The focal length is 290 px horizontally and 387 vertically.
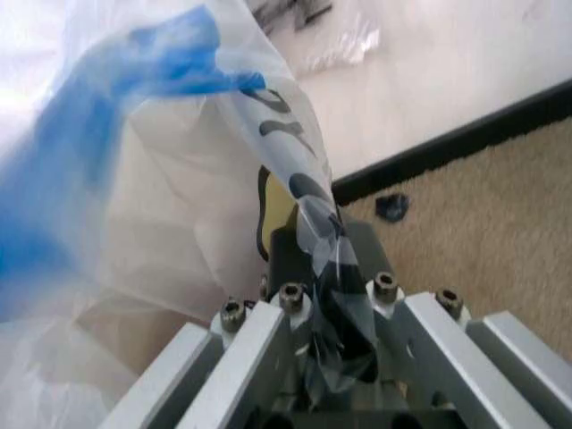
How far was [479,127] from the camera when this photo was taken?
0.463m

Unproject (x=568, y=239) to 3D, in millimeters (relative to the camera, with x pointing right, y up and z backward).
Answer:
(366, -23, -368)

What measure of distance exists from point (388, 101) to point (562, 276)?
0.278 meters

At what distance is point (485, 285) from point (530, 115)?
0.224 metres

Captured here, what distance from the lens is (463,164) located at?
0.491 metres

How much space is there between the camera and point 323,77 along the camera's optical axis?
427 mm

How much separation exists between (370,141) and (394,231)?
123 millimetres

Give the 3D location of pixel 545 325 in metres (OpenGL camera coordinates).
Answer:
(0.309, -0.097, -0.338)

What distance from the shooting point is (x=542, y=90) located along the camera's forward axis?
1.403 ft

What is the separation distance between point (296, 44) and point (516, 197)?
362mm

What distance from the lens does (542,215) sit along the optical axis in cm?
39.6

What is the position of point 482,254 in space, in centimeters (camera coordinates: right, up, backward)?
(28.4, -4.1, -41.1)

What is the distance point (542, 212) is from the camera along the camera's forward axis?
1.303ft

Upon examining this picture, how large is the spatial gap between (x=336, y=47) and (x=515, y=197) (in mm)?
312

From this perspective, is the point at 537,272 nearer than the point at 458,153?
Yes

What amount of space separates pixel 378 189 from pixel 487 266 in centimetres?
20.0

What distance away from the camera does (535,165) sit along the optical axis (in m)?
0.431

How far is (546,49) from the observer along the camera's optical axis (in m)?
0.394

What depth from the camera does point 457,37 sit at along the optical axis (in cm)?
38.9

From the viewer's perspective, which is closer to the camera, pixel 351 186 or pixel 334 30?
pixel 334 30
